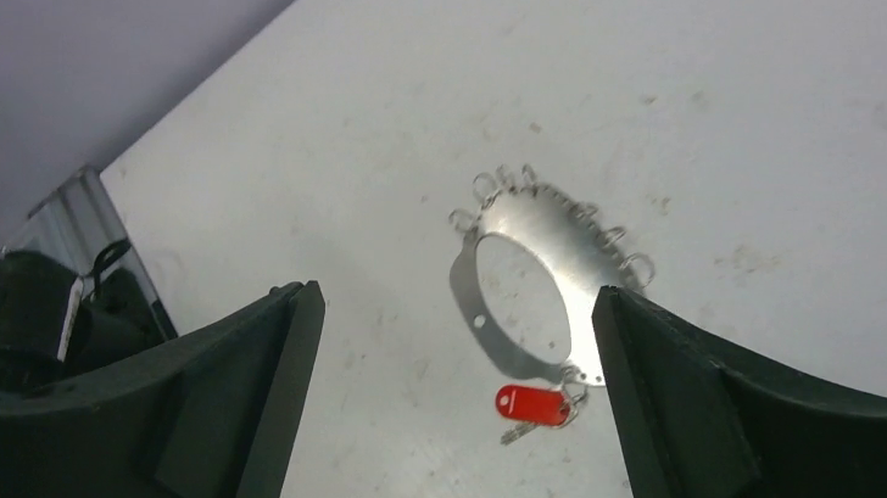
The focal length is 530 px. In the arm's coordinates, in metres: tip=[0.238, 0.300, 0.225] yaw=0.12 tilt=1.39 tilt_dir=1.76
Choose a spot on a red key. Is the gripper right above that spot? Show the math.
Red key: at (537, 406)
Going straight down, the gripper lands at: (574, 421)
Error right in the picture ≈ -0.022 m
Error up in the picture ≈ 0.011 m
Picture right, in the arm's axes = (cos(yaw), sin(yaw)) = (cos(0.12), sin(0.12)) = (0.993, 0.120)
Picture up, in the arm's axes = (-sin(yaw), cos(yaw)) = (-0.120, 0.993)
Move = error right × picture right + error up × picture up = -0.022 × (0.993, 0.120) + 0.011 × (-0.120, 0.993) = (-0.023, 0.008) m
Goal = tip + move = (0.238, 0.300) + (-0.023, 0.008) = (0.215, 0.308) m
Length of the move = √((-0.023)² + 0.008²) = 0.024 m
Lined up (within 0.02 m)? 0.024 ≥ 0.02, so no
